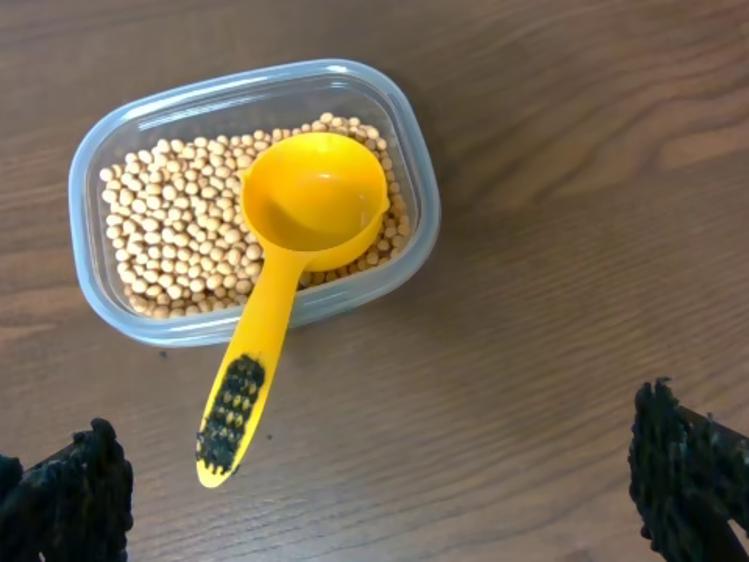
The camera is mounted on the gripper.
**Question:** How far would my fingertips travel in a straight line to get to the scoop at <297, 234>?
**Answer:** 15.2 centimetres

**Question:** For the fingers to point straight at the tub at <414, 174>, how much horizontal and vertical travel is needed?
**Answer:** 2.3 centimetres to the right, 1.9 centimetres up

**Question:** Which direction, left or right, aligns the end effector with the beans at <172, 234>?
**Answer:** left

